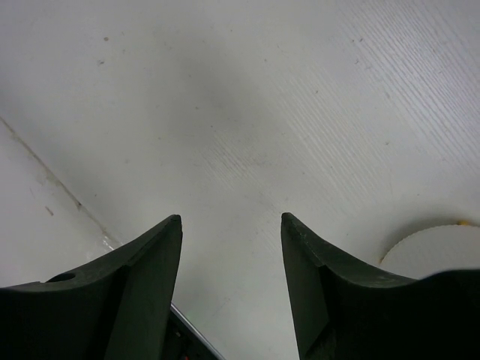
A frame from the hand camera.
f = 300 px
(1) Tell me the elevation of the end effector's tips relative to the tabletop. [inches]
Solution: 7.5 inches.
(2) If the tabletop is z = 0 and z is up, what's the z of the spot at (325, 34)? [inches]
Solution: 0.0 inches.
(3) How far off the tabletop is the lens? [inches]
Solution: 12.4 inches.
